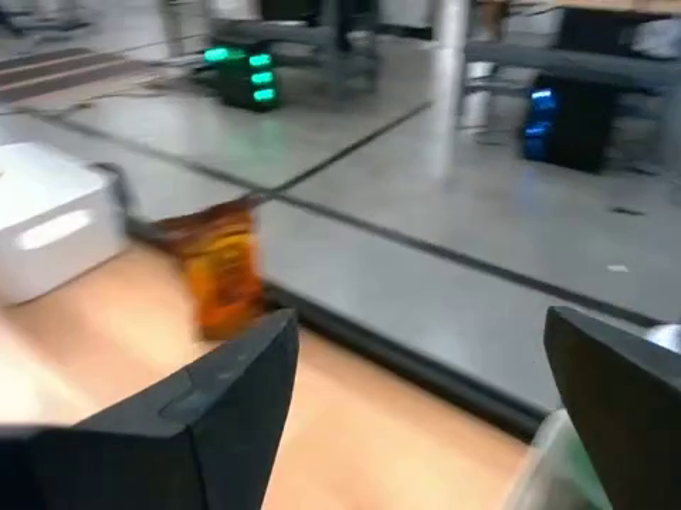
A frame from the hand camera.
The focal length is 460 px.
**Could you tell me how far apart pixel column 446, row 72 and pixel column 612, row 46 really are? Tell me briefly.**
About 2.01 m.

**Along the viewing direction, how far away is pixel column 187, row 57? Tell me briefly.**
Looks like 4.81 m.

**Tell me the distance between the camera and pixel column 373, row 248. Tell me briefly.**
Estimated at 2.00 m.

